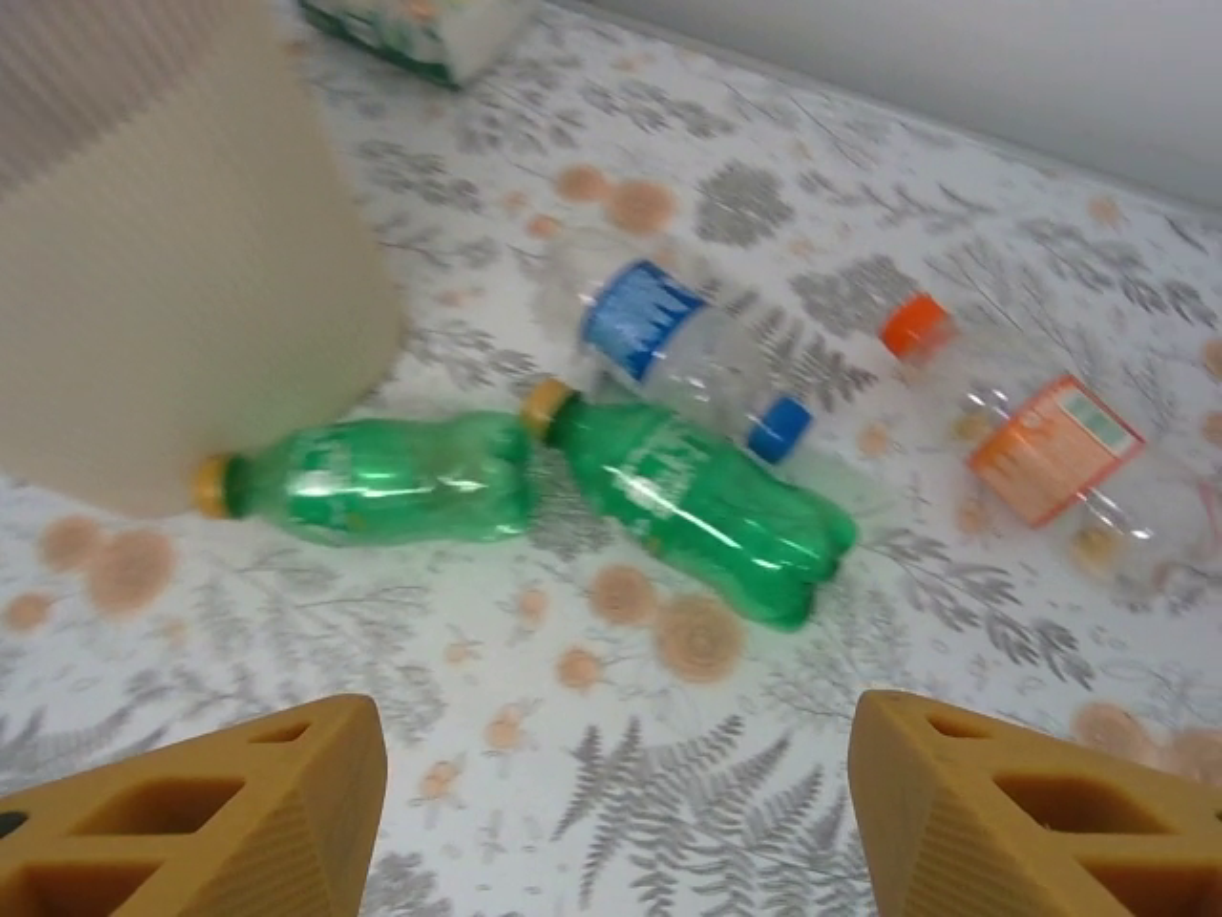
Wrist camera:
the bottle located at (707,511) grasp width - 5.7 centimetres
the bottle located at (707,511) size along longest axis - 15.4 centimetres
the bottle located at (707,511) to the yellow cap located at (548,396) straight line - 9.4 centimetres
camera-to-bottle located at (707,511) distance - 30.9 centimetres
